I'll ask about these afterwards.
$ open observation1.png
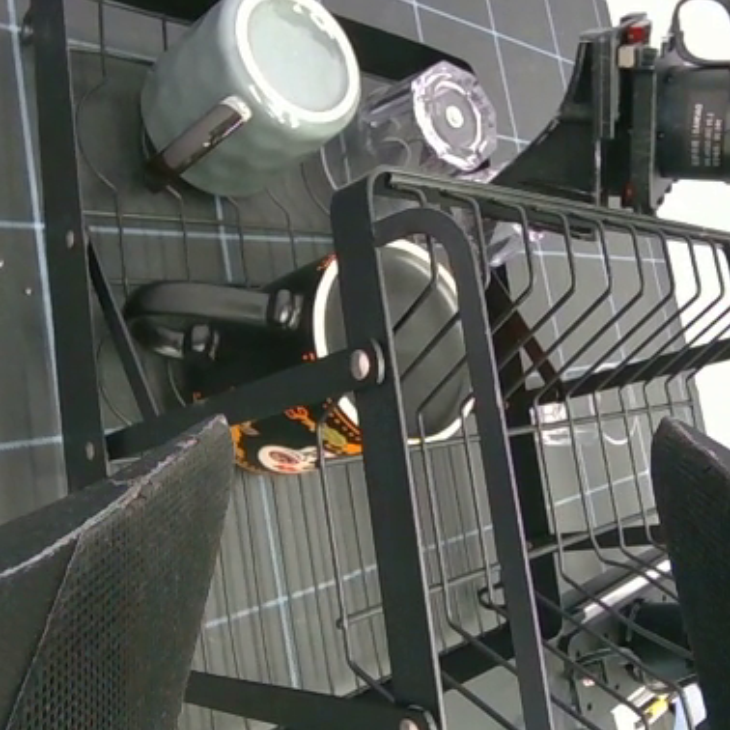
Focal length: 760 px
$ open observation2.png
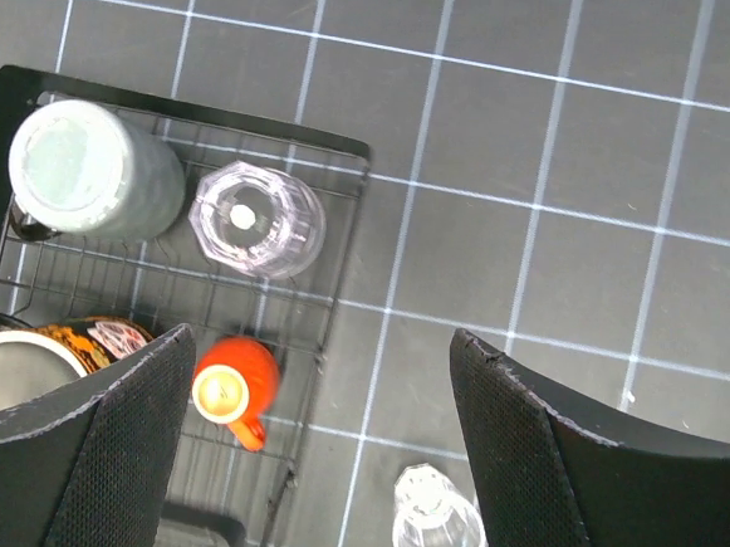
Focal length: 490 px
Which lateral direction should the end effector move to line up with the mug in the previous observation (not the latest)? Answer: left
